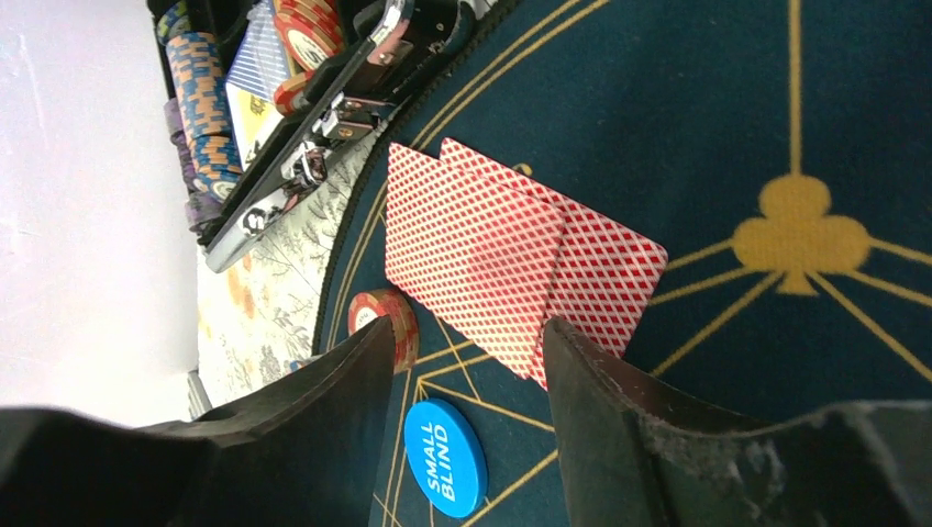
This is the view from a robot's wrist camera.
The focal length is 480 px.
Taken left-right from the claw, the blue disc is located 0.011 metres left.
